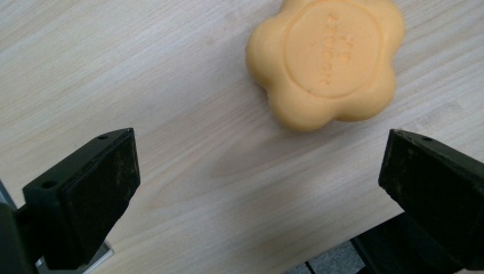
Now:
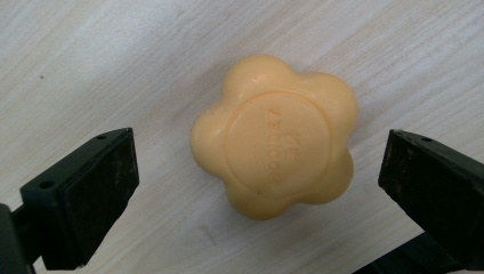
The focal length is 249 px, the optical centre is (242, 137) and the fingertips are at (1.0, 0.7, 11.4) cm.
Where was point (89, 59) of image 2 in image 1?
out of view
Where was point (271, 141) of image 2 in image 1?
[326, 42]
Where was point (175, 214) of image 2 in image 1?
[207, 141]
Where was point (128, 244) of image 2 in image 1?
[153, 170]
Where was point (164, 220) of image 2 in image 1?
[195, 147]
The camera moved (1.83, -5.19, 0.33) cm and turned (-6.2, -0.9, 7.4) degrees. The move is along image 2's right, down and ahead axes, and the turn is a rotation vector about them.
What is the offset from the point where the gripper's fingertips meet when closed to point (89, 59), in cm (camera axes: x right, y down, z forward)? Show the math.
Match in image 1: out of view, so can't triangulate
Depth ≈ 12.0 cm
Right of the camera = (x - centre x) × depth / focal length = (89 - 242) × 12.0 / 249 = -7.4 cm
Down from the camera = (y - centre y) × depth / focal length = (59 - 137) × 12.0 / 249 = -3.8 cm
Offset = (right, down, depth) - fingertips = (-7.4, -3.8, 12.0) - (1.0, 0.7, 11.4) = (-8.4, -4.5, 0.6) cm
Would closing now pinch that exact spot? no
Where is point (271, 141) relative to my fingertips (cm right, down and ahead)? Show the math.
Match in image 1: (326, 42)
Lens distortion: small
Corrected for the turn = (326, 42) rotated by (6.2, 0.9, -7.4) degrees = (319, -2)
Parallax in y = -2 - 141 = -143 px
Pixels from centre = -2 - 137 = -139 px
Depth = (focal length × move down - pixels from centre × move ahead) / parallax = (249 × (-5.19) - (-139) × 0.33) / (-143) = (-1292.31 - (-45.87)) / (-143) = -1246.44 / (-143) = 8.7 cm
Right of the camera = (x - centre x) × depth / focal length = (271 - 242) × 8.7 / 249 = 1.0 cm
Down from the camera = (y - centre y) × depth / focal length = (141 - 137) × 8.7 / 249 = 0.1 cm
Offset = (right, down, depth) - fingertips = (1.0, 0.1, 8.7) - (1.0, 0.7, 11.4) = (0.0, -0.6, -2.7) cm
Would closing now pinch that exact spot? maybe
